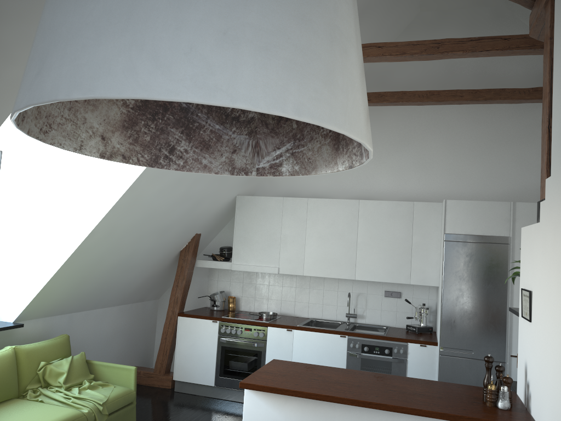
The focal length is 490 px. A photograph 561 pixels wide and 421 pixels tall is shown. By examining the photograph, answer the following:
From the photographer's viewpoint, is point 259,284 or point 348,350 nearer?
point 348,350

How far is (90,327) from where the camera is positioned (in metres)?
5.28

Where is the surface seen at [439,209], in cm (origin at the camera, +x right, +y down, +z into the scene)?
(172, -1, 527)

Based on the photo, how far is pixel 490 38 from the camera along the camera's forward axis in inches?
159

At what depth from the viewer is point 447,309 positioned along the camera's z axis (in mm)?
4859

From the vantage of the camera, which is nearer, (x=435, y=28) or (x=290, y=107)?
(x=290, y=107)

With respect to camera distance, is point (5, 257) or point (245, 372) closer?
point (5, 257)

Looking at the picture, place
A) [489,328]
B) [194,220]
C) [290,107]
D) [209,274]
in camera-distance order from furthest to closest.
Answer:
[209,274]
[194,220]
[489,328]
[290,107]

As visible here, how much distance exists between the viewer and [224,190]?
5.57 meters

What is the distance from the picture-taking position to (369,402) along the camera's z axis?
2.78m

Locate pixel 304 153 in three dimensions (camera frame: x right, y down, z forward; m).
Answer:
(0.06, -0.15, 1.25)

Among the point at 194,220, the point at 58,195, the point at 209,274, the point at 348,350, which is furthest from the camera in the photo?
the point at 209,274

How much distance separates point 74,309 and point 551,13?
4.78 m

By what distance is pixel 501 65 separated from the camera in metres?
5.67

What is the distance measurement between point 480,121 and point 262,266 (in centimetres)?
307

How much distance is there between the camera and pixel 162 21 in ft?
2.25

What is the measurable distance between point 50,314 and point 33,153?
154 centimetres

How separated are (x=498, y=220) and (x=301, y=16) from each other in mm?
4613

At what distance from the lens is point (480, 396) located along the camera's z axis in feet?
9.97

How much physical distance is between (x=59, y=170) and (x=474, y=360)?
4.28 meters

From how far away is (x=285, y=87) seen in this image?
0.71 meters

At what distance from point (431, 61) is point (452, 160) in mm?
1242

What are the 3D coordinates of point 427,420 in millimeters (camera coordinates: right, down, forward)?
(828, 1180, 2735)
